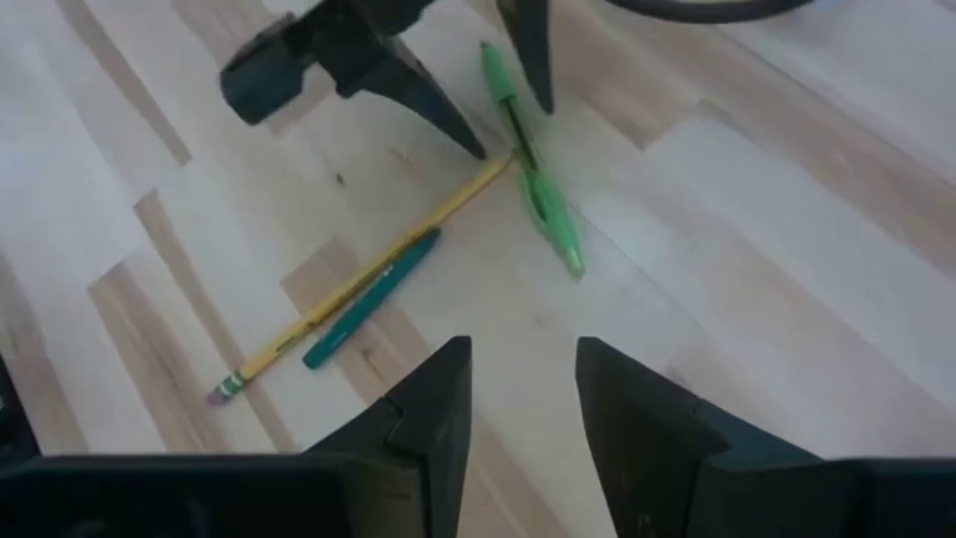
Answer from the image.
Is a rightward move in the image the correct choice for getting from the green pen seen at (545, 203) to the yellow pencil seen at (244, 374)? -> No.
Reading the objects left to right like words in a sentence, does the yellow pencil seen at (244, 374) come after or before the dark teal pen seen at (393, 275)? -> Before.
Turn the picture a quarter turn counterclockwise: would the green pen seen at (545, 203) be above or below the dark teal pen seen at (393, 275)? -> Above.
